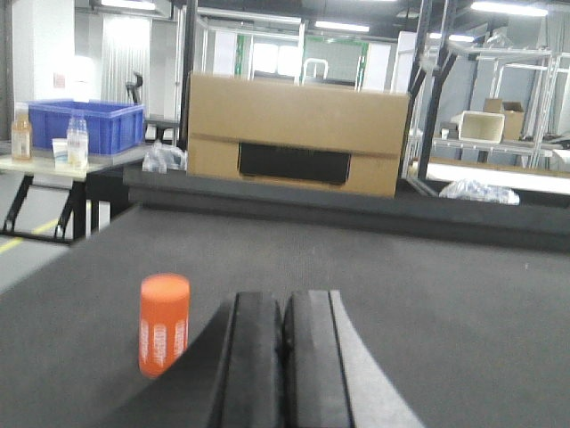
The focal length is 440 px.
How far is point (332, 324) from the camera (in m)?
0.10
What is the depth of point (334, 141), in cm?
91.5
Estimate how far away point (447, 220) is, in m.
0.91
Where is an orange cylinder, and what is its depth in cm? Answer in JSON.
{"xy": [165, 292], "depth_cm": 40.8}
